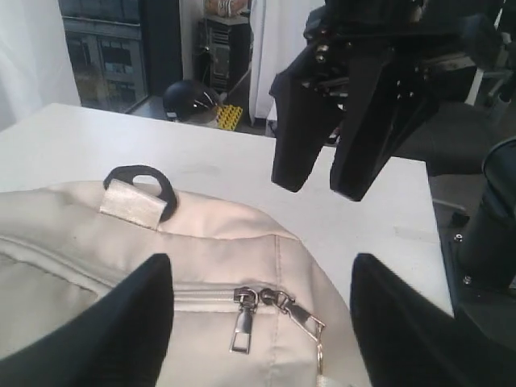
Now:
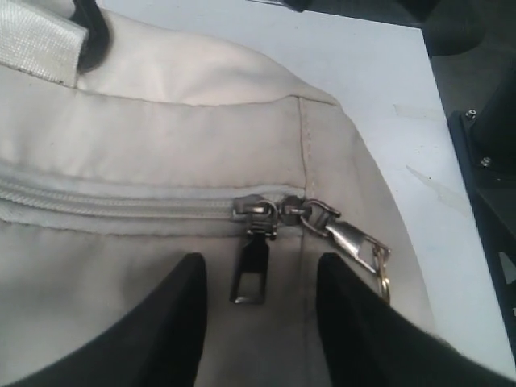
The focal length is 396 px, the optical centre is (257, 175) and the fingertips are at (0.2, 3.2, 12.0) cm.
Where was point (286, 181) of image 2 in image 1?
[265, 280]
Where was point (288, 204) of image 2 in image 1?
[264, 293]
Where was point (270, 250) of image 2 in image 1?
[253, 319]
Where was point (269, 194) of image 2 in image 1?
[254, 287]
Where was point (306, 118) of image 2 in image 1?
[279, 247]
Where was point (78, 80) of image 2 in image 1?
[158, 226]
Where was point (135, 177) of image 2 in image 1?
[183, 278]
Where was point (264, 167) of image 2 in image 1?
[250, 272]
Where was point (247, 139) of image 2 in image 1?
[243, 255]
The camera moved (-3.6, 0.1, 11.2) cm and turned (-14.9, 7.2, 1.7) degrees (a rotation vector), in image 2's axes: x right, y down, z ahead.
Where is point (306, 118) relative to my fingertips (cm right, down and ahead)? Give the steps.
Match in image 1: (279, 247)
Lens distortion: small
With the camera's turn undone = (279, 247) rotated by (14.9, -7.2, -1.7) degrees = (230, 143)
Shift in x = 230 − 306 = -76 px
Pixels from centre = 230 − 257 = -27 px
Depth = (focal length × move right − pixels from centre × move ahead) ÷ shift = (396 × (-3.6) − (-27) × 11.2) ÷ (-76) = (-1425.6 − (-302.4)) ÷ (-76) = -1123.2 ÷ (-76) = 14.8 cm
Right of the camera = (x − centre x) × depth ÷ focal length = (306 − 257) × 14.8 ÷ 396 = 1.8 cm
Down from the camera = (y − centre y) × depth ÷ focal length = (118 − 175) × 14.8 ÷ 396 = -2.1 cm
Offset = (right, down, depth) − fingertips = (1.8, -2.1, 14.8) − (0.2, 3.2, 12.0) = (1.6, -5.3, 2.8) cm
Would closing now pinch that exact spot? no
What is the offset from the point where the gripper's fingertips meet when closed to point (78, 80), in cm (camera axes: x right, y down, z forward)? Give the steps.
Match in image 1: (158, 226)
Lens distortion: small
With the camera's turn undone = (158, 226) rotated by (14.9, -7.2, -1.7) degrees = (103, 126)
Shift in y = 126 − 80 = 46 px
Pixels from centre = 126 − 175 = -49 px
Depth = (focal length × move down − pixels from centre × move ahead) ÷ shift = (396 × 0.1 − (-49) × 11.2) ÷ 46 = (39.6 − (-548.8)) ÷ 46 = 588.4 ÷ 46 = 12.8 cm
Right of the camera = (x − centre x) × depth ÷ focal length = (78 − 257) × 12.8 ÷ 396 = -5.8 cm
Down from the camera = (y − centre y) × depth ÷ focal length = (80 − 175) × 12.8 ÷ 396 = -3.1 cm
Offset = (right, down, depth) − fingertips = (-5.8, -3.1, 12.8) − (0.2, 3.2, 12.0) = (-6.0, -6.3, 0.8) cm
Would closing now pinch that exact spot? no
